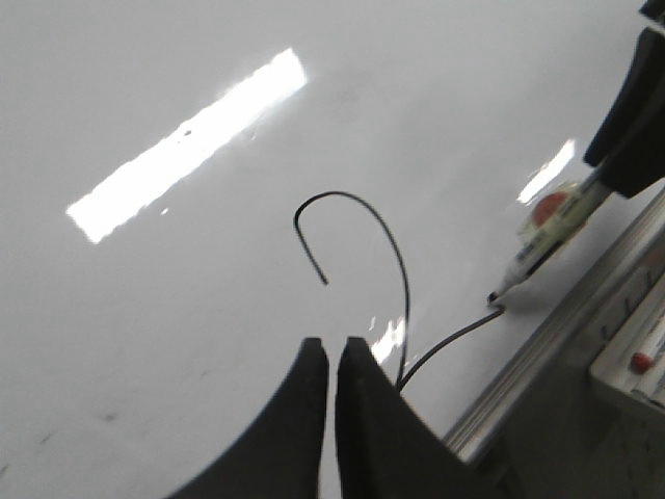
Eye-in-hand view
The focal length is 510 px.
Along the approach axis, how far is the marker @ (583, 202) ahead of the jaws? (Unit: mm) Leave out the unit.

159

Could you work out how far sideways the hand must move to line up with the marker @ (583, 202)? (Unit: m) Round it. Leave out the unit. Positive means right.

0.13

